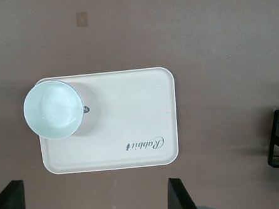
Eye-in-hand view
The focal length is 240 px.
distance from fingertips to the pale cup at x=53, y=110: 38 centimeters
